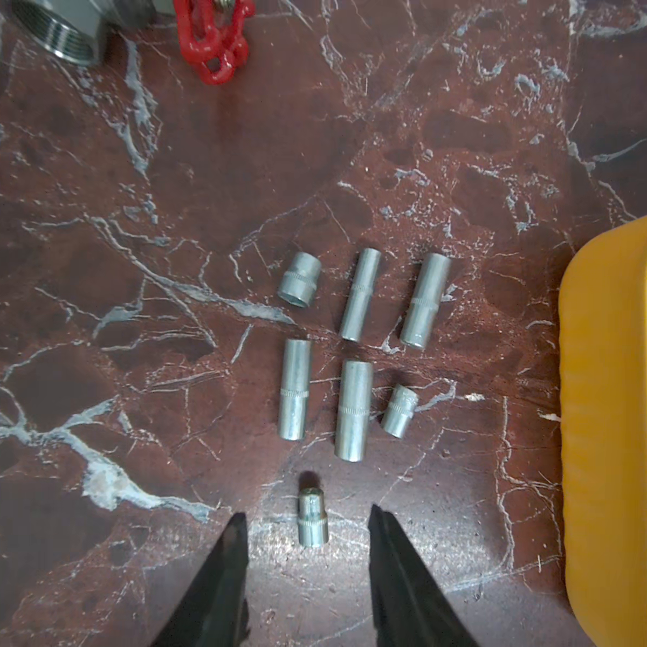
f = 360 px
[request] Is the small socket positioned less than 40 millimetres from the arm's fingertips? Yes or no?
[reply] no
